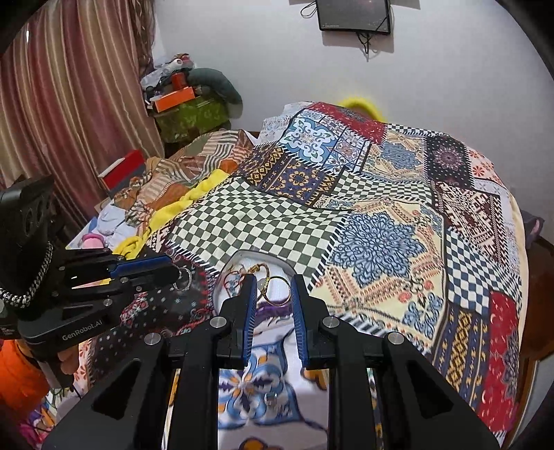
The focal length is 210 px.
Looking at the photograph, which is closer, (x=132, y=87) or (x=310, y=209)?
(x=310, y=209)

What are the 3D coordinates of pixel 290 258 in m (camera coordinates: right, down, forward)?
(0.028, 0.040, 0.288)

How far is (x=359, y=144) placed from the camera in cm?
51.2

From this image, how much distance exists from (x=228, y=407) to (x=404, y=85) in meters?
1.404

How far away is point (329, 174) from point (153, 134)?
5.412 feet

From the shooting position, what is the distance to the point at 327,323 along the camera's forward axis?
7.7 centimetres

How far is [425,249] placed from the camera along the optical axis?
226 millimetres

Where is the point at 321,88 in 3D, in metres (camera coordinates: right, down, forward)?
(0.320, -0.880, 1.106)

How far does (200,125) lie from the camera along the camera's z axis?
138.1 cm

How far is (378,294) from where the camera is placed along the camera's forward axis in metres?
0.207

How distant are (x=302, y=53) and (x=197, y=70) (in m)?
0.733

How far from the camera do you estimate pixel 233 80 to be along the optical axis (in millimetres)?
1340

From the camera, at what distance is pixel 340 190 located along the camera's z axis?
1.393 feet

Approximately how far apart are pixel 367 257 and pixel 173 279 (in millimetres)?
227

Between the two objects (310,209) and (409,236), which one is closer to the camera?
(409,236)

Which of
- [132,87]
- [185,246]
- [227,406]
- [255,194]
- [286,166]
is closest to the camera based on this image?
[227,406]

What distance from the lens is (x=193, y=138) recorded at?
3.746 ft
